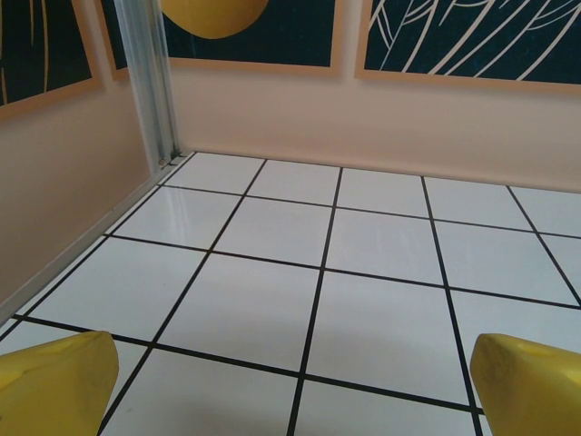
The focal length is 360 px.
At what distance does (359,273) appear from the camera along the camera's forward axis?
29.5 cm

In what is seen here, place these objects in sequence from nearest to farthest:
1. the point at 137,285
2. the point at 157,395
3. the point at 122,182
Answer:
1. the point at 157,395
2. the point at 137,285
3. the point at 122,182

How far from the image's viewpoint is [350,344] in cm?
23.8

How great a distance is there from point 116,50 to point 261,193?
0.249 m

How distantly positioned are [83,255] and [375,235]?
0.262m

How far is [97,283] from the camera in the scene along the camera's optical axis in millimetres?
280

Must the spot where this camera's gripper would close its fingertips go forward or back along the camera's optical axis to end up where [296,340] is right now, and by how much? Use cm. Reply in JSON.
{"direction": "forward", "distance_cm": 14.6}

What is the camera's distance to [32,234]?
32.8 centimetres

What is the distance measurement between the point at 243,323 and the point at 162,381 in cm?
6.3

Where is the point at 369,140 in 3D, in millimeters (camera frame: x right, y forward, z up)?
(108, 485, 108)

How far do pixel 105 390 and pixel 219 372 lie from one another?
0.139 meters

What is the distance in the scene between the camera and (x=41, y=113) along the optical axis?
33.6cm

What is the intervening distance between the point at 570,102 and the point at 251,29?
38.4cm

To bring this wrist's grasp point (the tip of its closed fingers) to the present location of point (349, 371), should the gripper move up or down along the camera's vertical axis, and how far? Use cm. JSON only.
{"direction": "down", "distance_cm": 6.0}

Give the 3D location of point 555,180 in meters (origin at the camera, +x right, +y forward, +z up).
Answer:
(0.343, 0.458, 0.051)

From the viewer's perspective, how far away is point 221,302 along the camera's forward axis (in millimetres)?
267

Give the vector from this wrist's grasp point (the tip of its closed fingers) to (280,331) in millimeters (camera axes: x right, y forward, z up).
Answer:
(-7, 152, -42)

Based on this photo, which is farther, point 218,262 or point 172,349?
point 218,262

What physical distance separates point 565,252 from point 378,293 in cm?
19.2

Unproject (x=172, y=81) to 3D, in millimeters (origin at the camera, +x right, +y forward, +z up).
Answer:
(-161, 495, 192)

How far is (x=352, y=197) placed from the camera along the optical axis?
40.0 centimetres

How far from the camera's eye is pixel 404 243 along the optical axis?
1.086 feet

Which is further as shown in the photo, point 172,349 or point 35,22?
point 35,22

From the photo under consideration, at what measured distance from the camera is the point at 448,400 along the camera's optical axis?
207mm

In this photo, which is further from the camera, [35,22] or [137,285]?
[35,22]

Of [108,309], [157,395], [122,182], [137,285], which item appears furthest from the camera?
[122,182]

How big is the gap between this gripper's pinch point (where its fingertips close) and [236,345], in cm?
15.4
